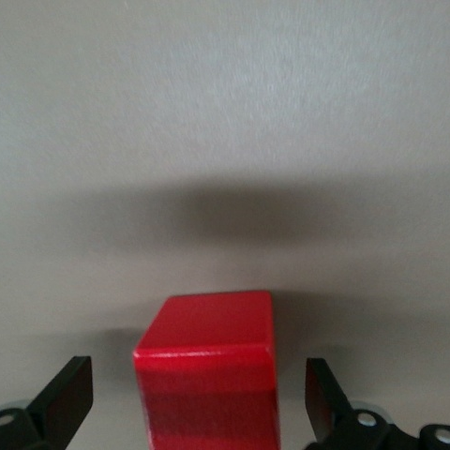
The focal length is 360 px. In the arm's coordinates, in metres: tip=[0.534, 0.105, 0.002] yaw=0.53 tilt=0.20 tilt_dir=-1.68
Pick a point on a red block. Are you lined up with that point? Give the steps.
Red block: at (207, 374)
Spot straight below the gripper: (200, 366)
Gap right in the picture ~ 0.011 m
Gap up in the picture ~ 0.026 m, ignoring height (the point only appears below the landing spot because of the viewpoint)
Picture right, in the arm's axes = (cos(yaw), sin(yaw)) = (cos(0.53), sin(0.53)) = (0.863, 0.506)
Picture up, in the arm's axes = (-sin(yaw), cos(yaw)) = (-0.506, 0.863)
Move = gap right * picture right + gap up * picture up = 0.011 * (0.863, 0.506) + 0.026 * (-0.506, 0.863) = (-0.004, 0.028) m
Goal = tip + move = (0.534, 0.105) + (-0.004, 0.028) = (0.530, 0.133) m
Distance to move = sqrt((-0.004)**2 + 0.028**2) = 0.028 m
Lined up (within 0.02 m)? 0.028 >= 0.02, so no
